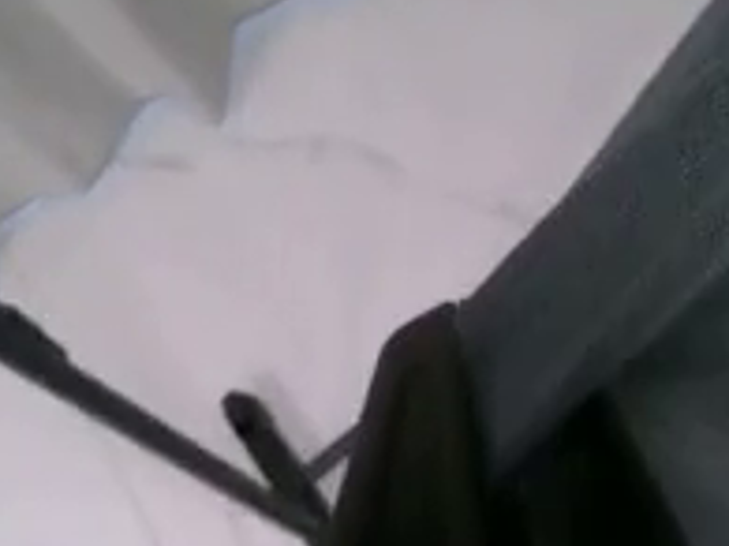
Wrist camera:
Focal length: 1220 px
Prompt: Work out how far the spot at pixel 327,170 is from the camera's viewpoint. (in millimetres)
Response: Roughly 1397 millimetres from the viewpoint.

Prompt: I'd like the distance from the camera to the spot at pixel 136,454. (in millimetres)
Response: 1309 millimetres, roughly.

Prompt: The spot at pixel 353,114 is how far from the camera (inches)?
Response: 55.9 inches or so.

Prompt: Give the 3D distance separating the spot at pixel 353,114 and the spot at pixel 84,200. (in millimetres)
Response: Just about 361 millimetres.

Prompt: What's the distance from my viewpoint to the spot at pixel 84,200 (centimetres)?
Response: I'd estimate 152.0 centimetres.

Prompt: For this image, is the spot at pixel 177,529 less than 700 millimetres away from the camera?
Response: Nope.

